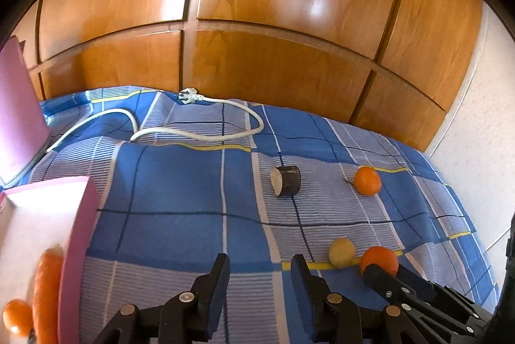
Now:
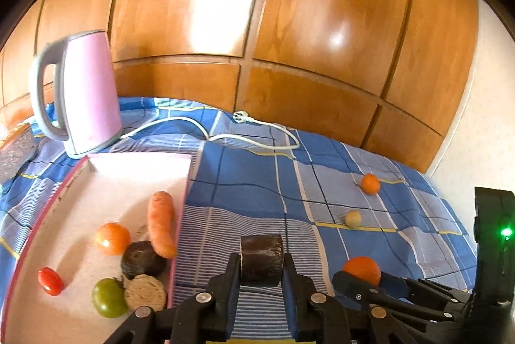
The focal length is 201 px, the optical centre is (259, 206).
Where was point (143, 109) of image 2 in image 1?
[77, 107]
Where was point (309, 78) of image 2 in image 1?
[278, 37]
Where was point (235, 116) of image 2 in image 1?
[181, 95]
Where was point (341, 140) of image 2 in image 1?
[325, 114]
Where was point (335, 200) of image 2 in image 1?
[314, 216]
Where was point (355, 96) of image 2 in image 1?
[341, 59]
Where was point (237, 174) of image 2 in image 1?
[159, 191]
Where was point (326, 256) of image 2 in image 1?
[293, 332]
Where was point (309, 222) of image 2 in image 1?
[270, 267]
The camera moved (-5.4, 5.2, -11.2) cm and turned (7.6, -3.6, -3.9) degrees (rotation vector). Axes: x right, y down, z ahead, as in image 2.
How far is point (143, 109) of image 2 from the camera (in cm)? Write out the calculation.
Same point in image 1: (77, 107)
Lens distortion: too large to triangulate
Depth ≈ 40.8 cm
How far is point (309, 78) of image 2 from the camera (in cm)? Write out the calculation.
Same point in image 1: (278, 37)
Lens distortion: too large to triangulate
Depth ≈ 41.2 cm
